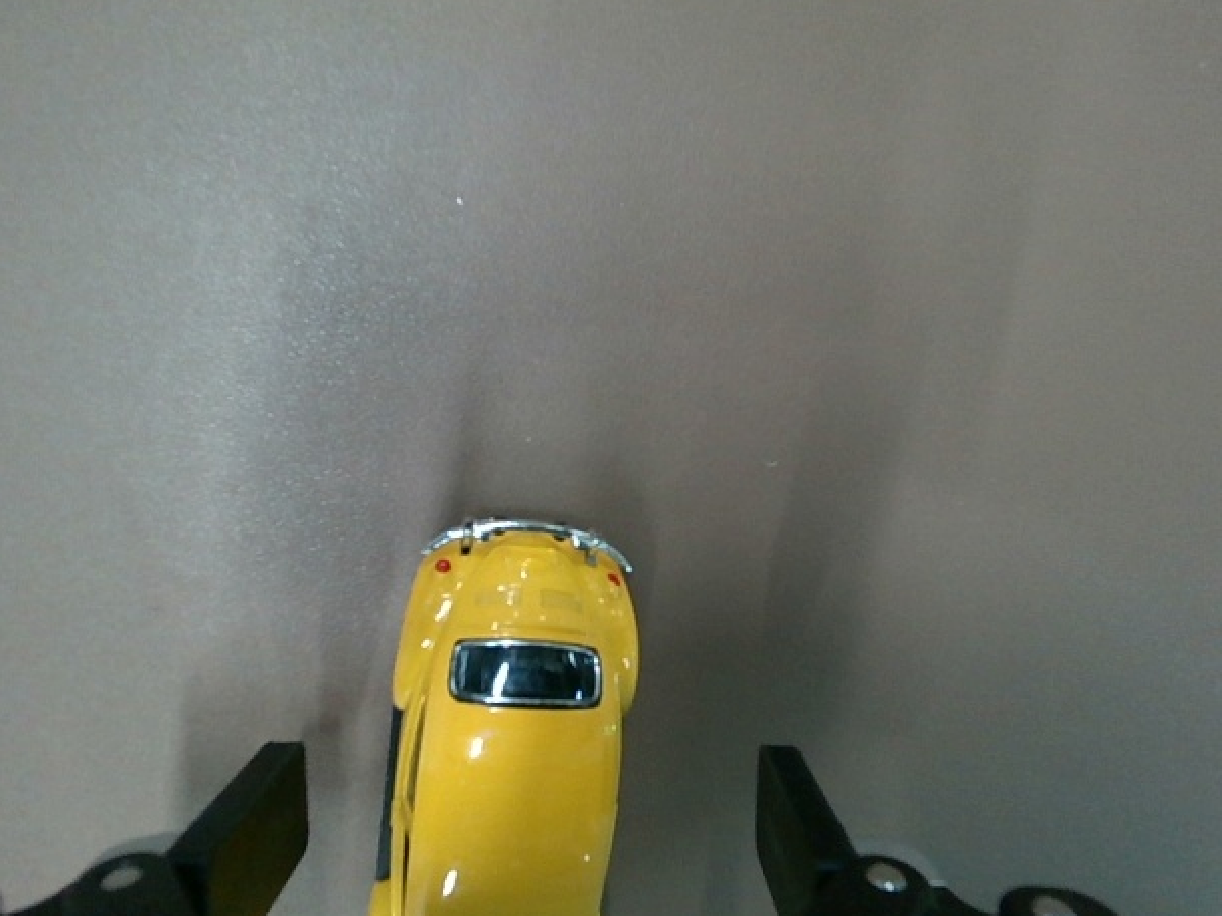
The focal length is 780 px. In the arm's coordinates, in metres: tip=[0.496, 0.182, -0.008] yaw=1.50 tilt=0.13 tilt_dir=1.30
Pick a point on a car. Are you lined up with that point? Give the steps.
Car: at (530, 840)
Where the gripper would land: (535, 764)
Offset right in the image ≈ -0.003 m
Offset up in the image ≈ 0.006 m, ignoring height (the point only appears below the landing spot because of the viewpoint)
Image right, in the arm's axes = (cos(yaw), sin(yaw)) = (cos(1.50), sin(1.50)) = (0.071, 0.997)
Image up, in the arm's axes = (-sin(yaw), cos(yaw)) = (-0.997, 0.071)
Move = offset right × image right + offset up × image up = -0.003 × (0.071, 0.997) + 0.006 × (-0.997, 0.071) = (-0.006, -0.003) m
New position = tip + move = (0.496, 0.182) + (-0.006, -0.003) = (0.490, 0.179) m
Distance to move = √((-0.006)² + (-0.003)²) = 0.007 m
Lined up (within 0.02 m)? 0.007 < 0.02, so yes
